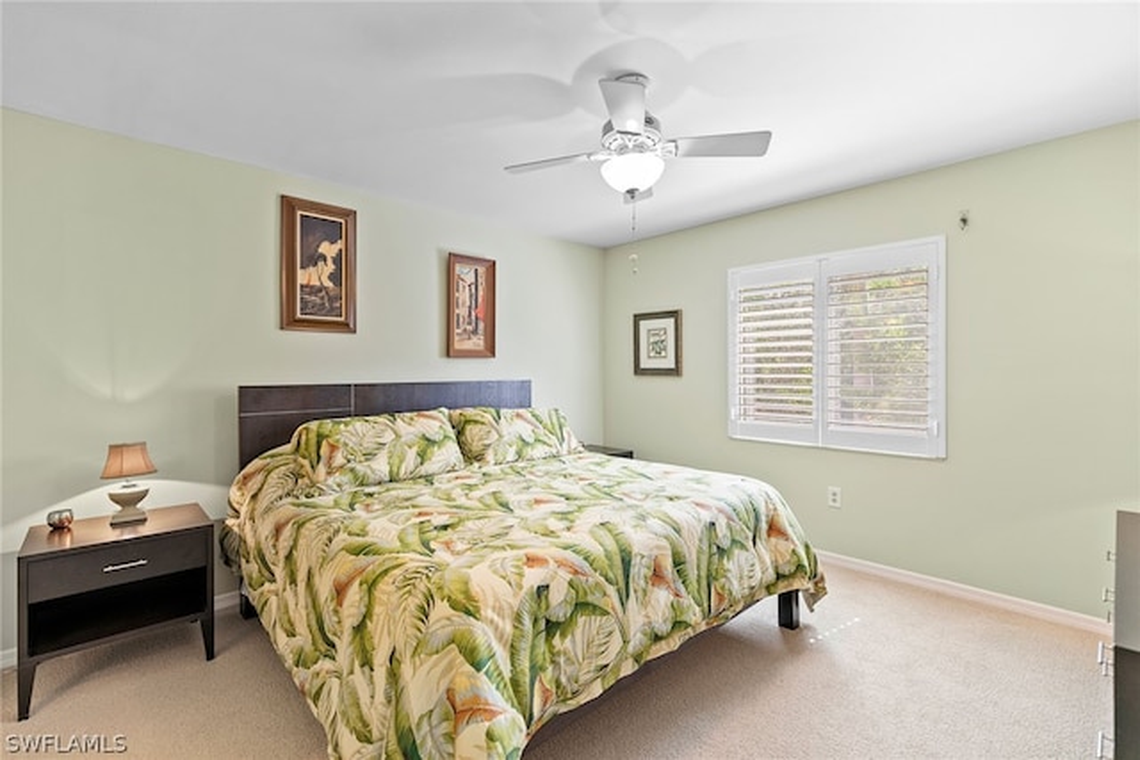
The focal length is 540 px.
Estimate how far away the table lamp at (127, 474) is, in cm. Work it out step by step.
Endpoints: (129, 442), (129, 524)
Actual size ≈ 36.6 cm
Size in pixels = 524 − 442 = 82 px
Depth = focal length × actual size / size in pixels = 540 × 36.6 / 82 = 241.0 cm
